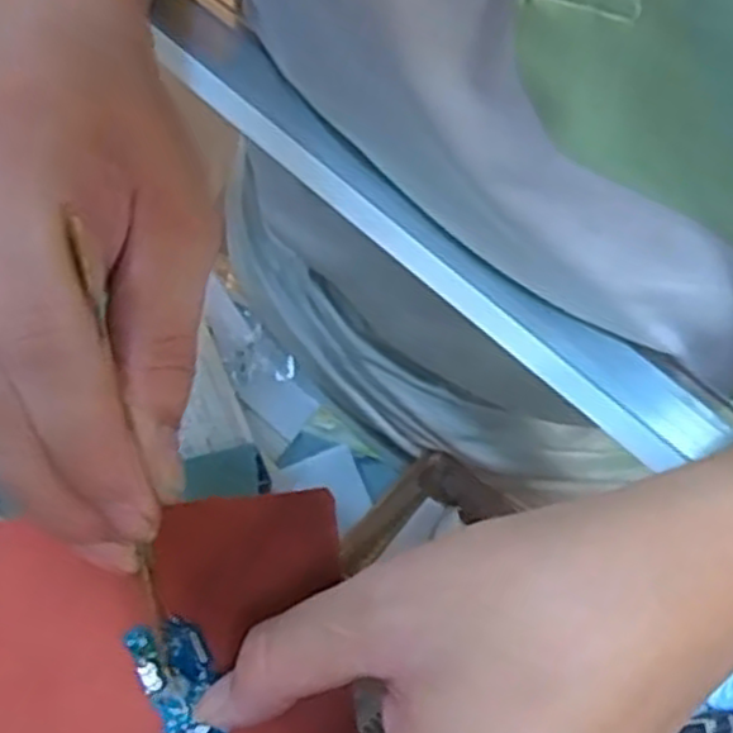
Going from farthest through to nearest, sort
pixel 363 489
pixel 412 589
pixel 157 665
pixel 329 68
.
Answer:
pixel 363 489 > pixel 329 68 > pixel 157 665 > pixel 412 589

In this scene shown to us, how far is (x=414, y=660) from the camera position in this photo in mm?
202

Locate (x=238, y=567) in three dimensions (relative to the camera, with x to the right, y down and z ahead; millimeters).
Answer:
(-38, 60, 265)

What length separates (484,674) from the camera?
193 millimetres

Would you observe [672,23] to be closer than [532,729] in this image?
No

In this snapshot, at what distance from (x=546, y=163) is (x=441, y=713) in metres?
0.17

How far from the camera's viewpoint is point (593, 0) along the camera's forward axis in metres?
0.23

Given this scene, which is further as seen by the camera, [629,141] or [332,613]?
[629,141]

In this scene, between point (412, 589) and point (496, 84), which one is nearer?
point (412, 589)

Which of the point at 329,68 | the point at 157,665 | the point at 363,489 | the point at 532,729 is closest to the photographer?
the point at 532,729

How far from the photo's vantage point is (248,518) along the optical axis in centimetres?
27.0

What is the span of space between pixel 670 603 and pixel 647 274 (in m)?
0.14

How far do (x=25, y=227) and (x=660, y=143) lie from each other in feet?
0.56

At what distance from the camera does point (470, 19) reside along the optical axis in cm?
25.3

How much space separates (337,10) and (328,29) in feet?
0.05

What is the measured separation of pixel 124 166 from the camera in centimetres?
21.4

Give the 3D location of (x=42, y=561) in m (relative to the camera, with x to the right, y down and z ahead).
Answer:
(-0.094, 0.057, 0.261)

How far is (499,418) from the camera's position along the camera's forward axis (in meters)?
0.51

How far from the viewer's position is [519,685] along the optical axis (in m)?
0.19

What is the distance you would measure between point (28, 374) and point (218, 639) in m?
0.11

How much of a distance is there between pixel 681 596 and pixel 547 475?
1.131 ft

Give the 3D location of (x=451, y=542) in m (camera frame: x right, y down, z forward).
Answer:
(0.021, 0.044, 0.221)

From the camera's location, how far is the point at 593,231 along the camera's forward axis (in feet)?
0.98
